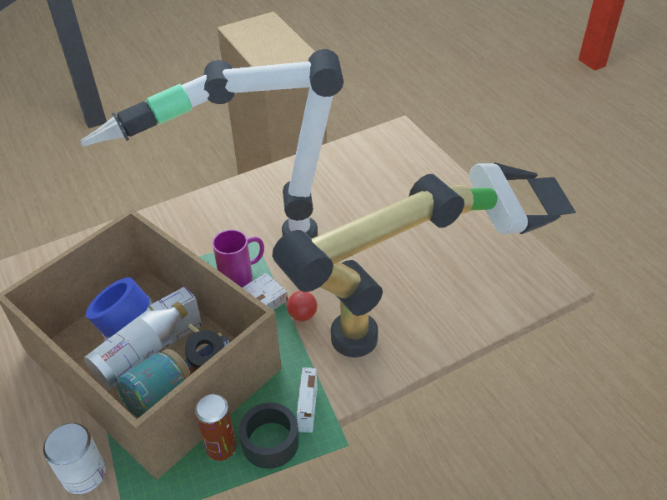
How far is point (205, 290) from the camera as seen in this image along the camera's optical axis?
4.605 ft

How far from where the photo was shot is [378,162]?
1810mm

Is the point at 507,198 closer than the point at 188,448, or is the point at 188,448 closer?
the point at 188,448

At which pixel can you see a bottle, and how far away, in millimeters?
[133,344], 1228 millimeters

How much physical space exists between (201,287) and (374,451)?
1.124 m

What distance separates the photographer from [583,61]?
12.511 feet

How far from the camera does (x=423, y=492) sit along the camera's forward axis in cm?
221.0

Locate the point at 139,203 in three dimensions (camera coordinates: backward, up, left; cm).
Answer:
(-312.3, 19.7, 82.3)

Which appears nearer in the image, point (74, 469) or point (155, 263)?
point (74, 469)

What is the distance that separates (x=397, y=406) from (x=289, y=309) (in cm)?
109.6

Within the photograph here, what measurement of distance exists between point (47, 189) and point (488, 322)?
93.13 inches

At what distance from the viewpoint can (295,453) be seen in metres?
1.267

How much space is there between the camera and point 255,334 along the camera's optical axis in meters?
1.254

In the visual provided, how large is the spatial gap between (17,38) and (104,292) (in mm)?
3282

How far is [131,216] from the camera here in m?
1.450

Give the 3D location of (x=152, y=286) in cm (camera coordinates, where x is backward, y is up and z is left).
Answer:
(-153.5, -7.6, 37.7)

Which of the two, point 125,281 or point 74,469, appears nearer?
point 74,469

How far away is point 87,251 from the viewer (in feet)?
4.614
